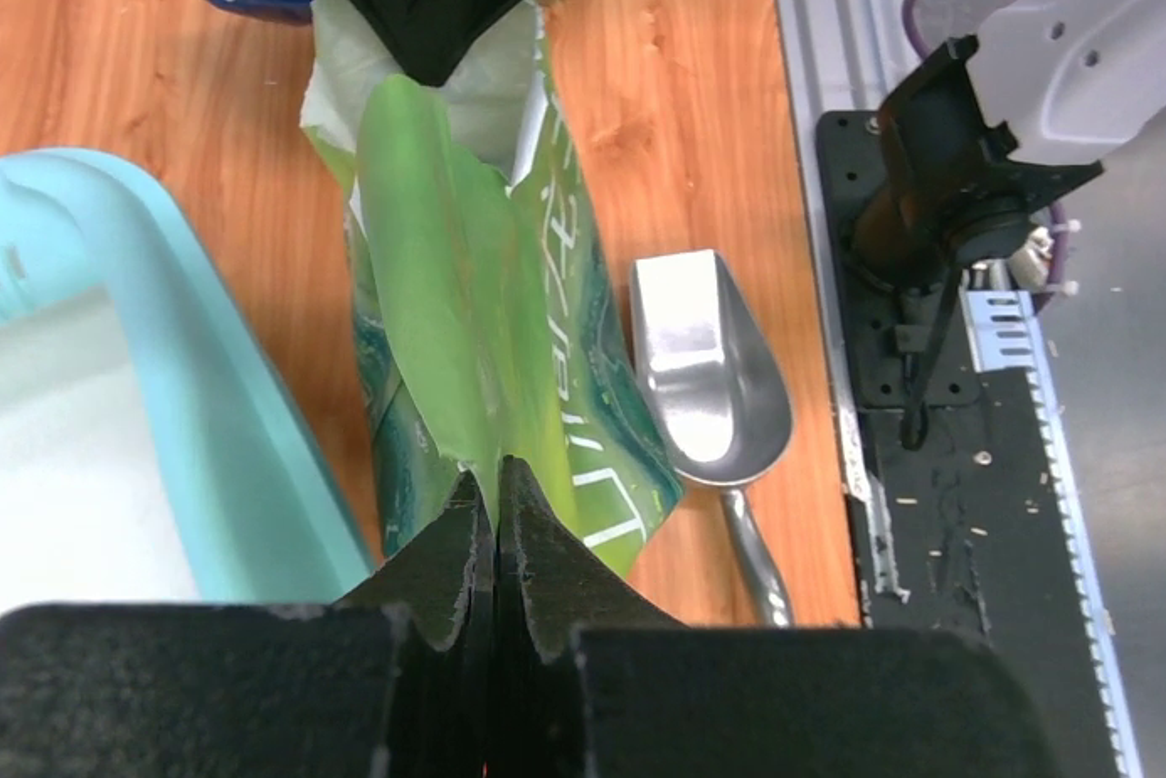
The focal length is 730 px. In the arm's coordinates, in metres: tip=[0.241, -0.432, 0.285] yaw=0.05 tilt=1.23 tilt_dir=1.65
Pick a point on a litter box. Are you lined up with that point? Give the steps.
Litter box: at (68, 460)
Where the gripper would land, going straight down: (497, 472)
Gap right in the image ≈ -0.267 m
Gap up in the image ≈ 0.062 m
Image right, in the arm's axes = (cos(yaw), sin(yaw)) = (cos(0.05), sin(0.05)) = (0.999, 0.050)
Image up, in the arm's axes = (-sin(yaw), cos(yaw)) = (-0.050, 0.999)
Move = gap right × image right + gap up × image up = -0.267 × (0.999, 0.050) + 0.062 × (-0.050, 0.999) = (-0.270, 0.049) m
Target = tip + move = (0.241, -0.432) + (-0.270, 0.049) = (-0.029, -0.383) m
Length of the move = √((-0.270)² + 0.049²) = 0.274 m
Lined up (within 0.02 m)? 0.274 ≥ 0.02, so no
